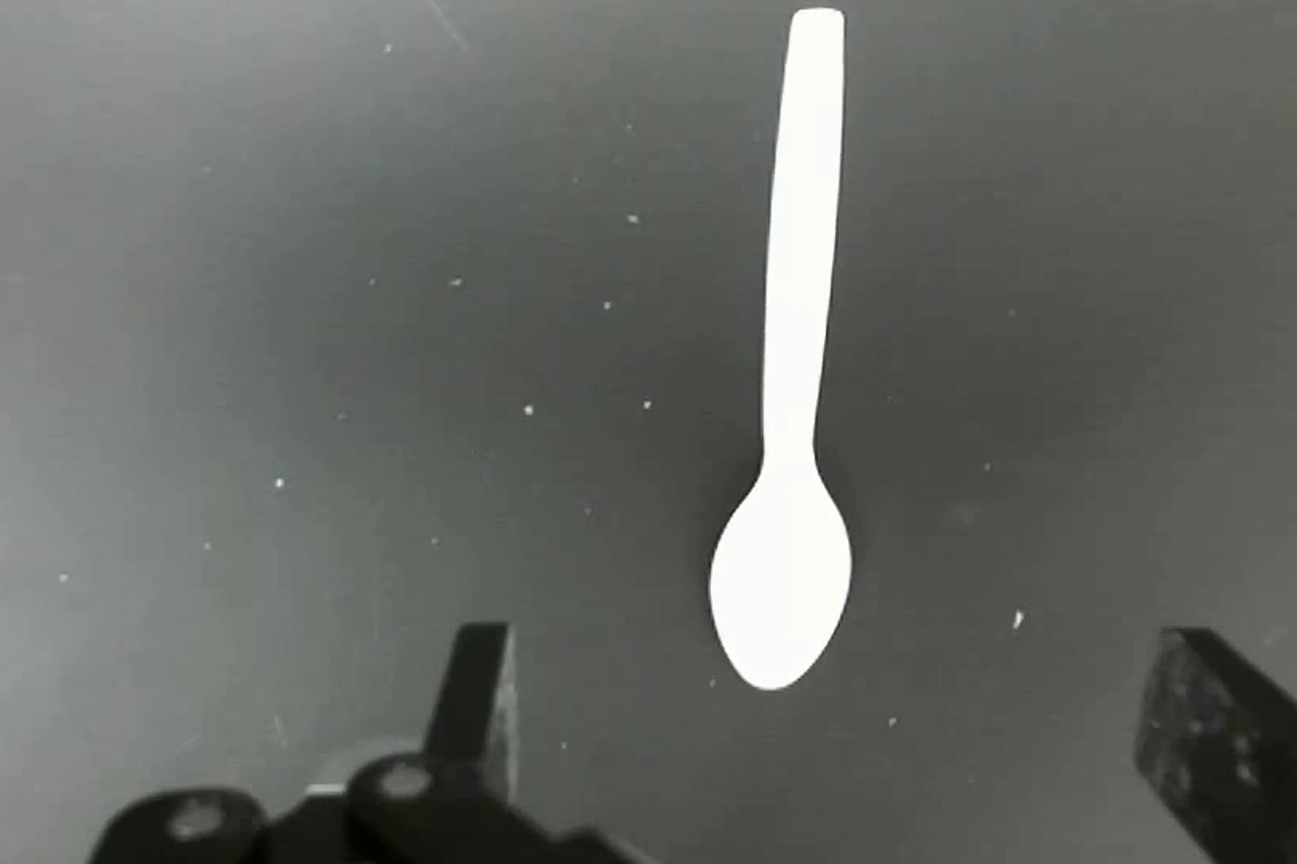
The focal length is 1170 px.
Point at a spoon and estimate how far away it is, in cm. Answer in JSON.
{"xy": [802, 254], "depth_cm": 24.8}
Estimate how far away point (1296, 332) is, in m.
0.263
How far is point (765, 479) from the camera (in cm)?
26.3
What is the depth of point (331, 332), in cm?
24.6
